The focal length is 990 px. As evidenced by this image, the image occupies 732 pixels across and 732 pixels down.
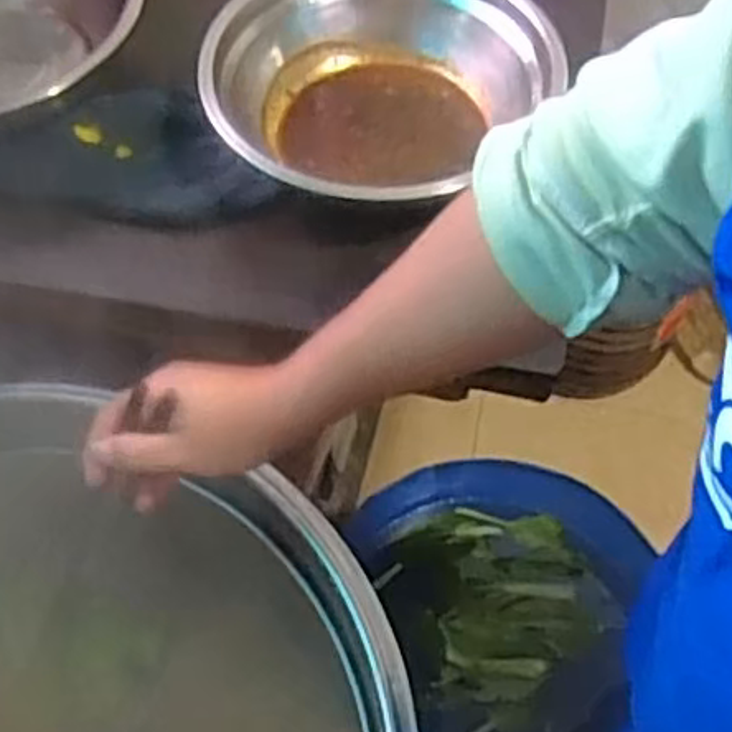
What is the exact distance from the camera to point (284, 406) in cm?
51.6

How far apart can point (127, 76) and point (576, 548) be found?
71.8 cm

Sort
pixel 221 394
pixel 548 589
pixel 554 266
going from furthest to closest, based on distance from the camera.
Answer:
pixel 548 589
pixel 221 394
pixel 554 266

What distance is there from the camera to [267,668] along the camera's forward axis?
2.613 feet

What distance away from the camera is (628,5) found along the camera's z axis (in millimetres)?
1382

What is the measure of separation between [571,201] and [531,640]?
2.649 feet

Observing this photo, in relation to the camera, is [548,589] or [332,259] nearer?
[332,259]

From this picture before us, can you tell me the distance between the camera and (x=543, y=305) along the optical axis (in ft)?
1.438

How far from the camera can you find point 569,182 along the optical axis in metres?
0.403

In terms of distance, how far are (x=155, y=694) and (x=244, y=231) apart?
1.233 ft

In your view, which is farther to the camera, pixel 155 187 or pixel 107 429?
pixel 155 187

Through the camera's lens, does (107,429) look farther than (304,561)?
No

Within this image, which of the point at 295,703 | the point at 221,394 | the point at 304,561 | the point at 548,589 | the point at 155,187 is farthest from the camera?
the point at 548,589

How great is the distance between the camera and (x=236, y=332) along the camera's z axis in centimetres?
66.7

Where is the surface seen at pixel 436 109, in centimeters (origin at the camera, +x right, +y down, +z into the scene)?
(5.1, -19.3, 75.8)

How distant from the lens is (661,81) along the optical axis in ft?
1.221

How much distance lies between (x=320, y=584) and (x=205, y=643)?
0.222 metres

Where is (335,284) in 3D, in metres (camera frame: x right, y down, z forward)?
(-0.022, -0.055, 0.673)

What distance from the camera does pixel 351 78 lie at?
77.8cm

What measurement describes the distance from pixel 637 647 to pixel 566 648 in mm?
552

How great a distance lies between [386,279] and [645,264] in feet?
0.426

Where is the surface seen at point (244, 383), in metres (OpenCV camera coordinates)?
(-0.066, 0.010, 0.524)

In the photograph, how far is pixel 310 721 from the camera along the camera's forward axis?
30.64 inches
